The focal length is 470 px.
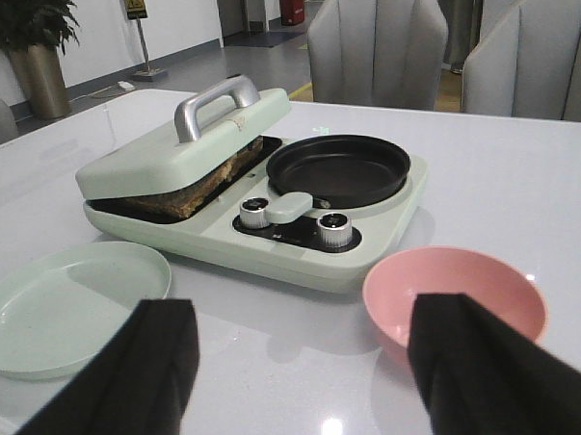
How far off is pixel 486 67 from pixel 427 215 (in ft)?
2.533

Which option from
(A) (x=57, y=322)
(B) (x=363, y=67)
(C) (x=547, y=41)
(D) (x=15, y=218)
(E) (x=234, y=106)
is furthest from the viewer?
(B) (x=363, y=67)

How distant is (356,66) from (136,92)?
0.903m

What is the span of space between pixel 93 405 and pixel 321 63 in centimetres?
174.7

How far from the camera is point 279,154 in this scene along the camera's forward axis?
1.897 feet

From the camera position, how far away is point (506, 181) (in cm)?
63.7

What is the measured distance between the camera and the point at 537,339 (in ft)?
1.068

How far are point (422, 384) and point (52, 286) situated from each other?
0.491 m

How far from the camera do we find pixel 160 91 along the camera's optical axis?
1.156 m

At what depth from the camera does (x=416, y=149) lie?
0.748 m

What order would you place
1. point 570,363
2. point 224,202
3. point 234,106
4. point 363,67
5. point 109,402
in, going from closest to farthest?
point 109,402, point 570,363, point 224,202, point 234,106, point 363,67

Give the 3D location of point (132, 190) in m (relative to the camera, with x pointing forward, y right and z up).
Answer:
(0.484, -0.161, 0.028)

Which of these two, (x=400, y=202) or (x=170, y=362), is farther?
(x=400, y=202)

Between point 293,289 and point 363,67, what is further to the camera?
point 363,67

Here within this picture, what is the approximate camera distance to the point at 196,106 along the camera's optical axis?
1.599ft

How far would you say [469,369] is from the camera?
3.33 inches

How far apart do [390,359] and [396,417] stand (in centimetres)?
5.3

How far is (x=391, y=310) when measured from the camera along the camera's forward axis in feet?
1.312

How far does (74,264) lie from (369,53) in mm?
1481

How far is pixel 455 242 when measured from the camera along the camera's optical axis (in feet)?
1.724

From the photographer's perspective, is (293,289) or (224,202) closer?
(293,289)

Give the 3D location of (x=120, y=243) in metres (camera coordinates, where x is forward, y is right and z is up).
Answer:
(0.531, -0.188, -0.029)

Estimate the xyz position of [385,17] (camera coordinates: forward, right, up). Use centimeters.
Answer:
(168.6, 34.2, 71.6)
